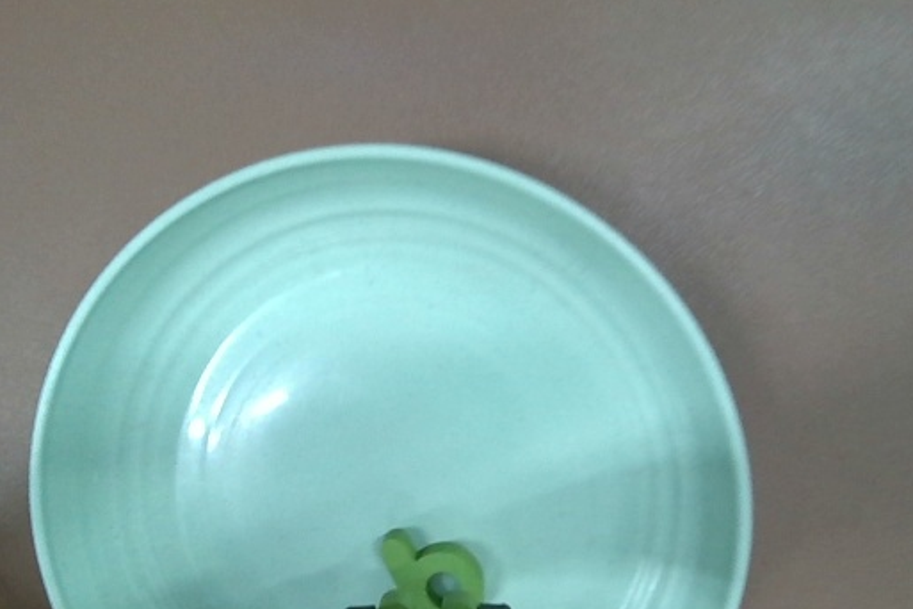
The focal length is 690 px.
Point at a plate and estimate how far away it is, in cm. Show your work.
Pixel: (358, 342)
Edges: (34, 443), (737, 419)
Span in pixels = √((737 - 34)² + (443 - 419)²) = 703 px
True span ≈ 19.0 cm
Depth = focal length · true span / span in pixels = 690 · 19.0 / 703 = 18.6 cm
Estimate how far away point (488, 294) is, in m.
0.197
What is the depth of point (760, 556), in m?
0.208
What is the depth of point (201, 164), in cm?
20.6
